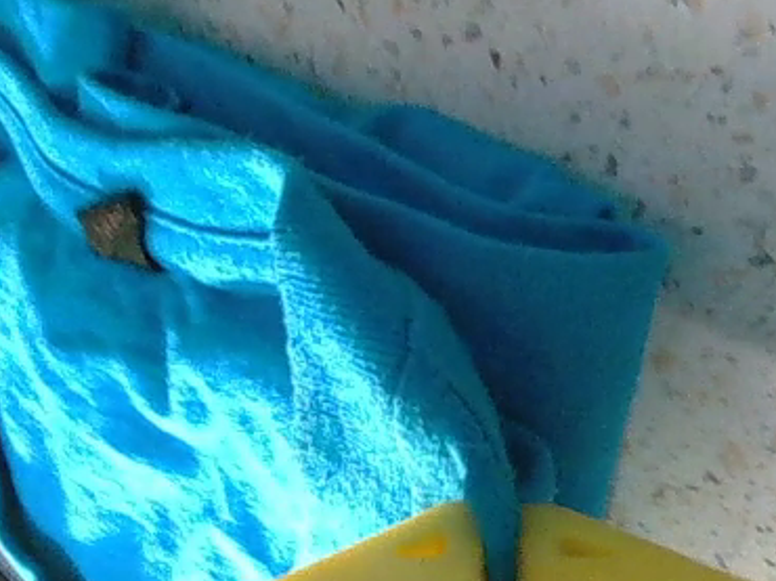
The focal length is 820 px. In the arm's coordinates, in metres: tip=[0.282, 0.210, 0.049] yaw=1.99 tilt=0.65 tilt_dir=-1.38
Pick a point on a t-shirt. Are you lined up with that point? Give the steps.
T-shirt: at (196, 361)
Spot straight below the gripper: (607, 454)
Error right in the picture ≈ -0.065 m
Error up in the picture ≈ 0.004 m
Picture right, in the arm's axes = (cos(yaw), sin(yaw)) = (cos(1.99), sin(1.99)) = (-0.407, 0.913)
Picture up, in the arm's axes = (-sin(yaw), cos(yaw)) = (-0.913, -0.407)
Move = error right × picture right + error up × picture up = -0.065 × (-0.407, 0.913) + 0.004 × (-0.913, -0.407) = (0.023, -0.061) m
Target = tip + move = (0.282, 0.210) + (0.023, -0.061) = (0.305, 0.149) m
Length of the move = √(0.023² + (-0.061)²) = 0.065 m
Lined up (within 0.02 m)? 0.065 ≥ 0.02, so no
